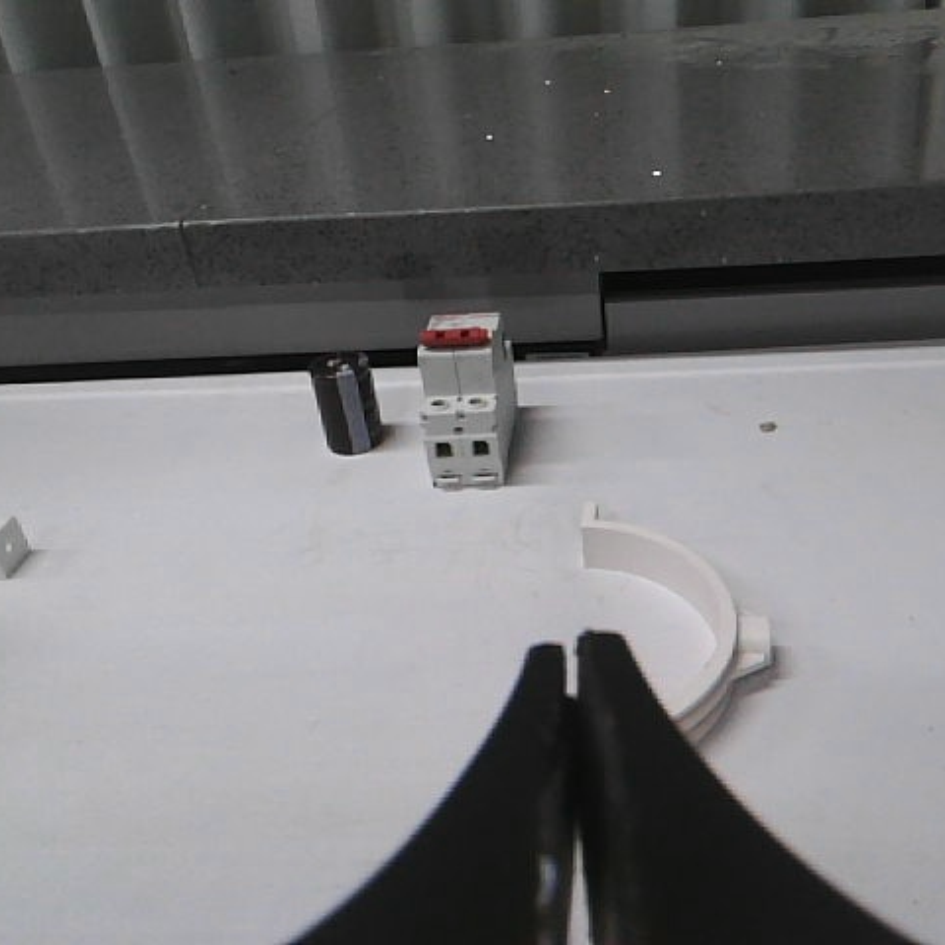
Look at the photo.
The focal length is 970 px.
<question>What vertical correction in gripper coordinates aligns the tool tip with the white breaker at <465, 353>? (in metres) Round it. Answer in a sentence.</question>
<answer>The up/down offset of the white breaker at <465, 353> from the tool axis, in the gripper's frame, is 0.04 metres down.</answer>
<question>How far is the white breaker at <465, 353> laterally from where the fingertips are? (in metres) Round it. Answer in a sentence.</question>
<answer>Seen from the wrist camera, the white breaker at <465, 353> is offset from the fingertips by 0.05 metres left.</answer>
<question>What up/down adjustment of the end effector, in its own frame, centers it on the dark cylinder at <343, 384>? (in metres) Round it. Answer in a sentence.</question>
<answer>The gripper's vertical error to the dark cylinder at <343, 384>, expressed in its own frame, is 0.07 metres down.</answer>
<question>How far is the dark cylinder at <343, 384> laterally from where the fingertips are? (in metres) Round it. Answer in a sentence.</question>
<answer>Seen from the wrist camera, the dark cylinder at <343, 384> is offset from the fingertips by 0.12 metres left.</answer>
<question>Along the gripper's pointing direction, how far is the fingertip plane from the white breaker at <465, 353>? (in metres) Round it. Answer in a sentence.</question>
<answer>In the gripper's forward direction, the gap from the tips to the white breaker at <465, 353> measures 0.34 metres.</answer>
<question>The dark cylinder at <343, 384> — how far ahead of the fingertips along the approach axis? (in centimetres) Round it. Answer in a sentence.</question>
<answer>To be level with the dark cylinder at <343, 384>, the gripper must still advance 37 centimetres.</answer>
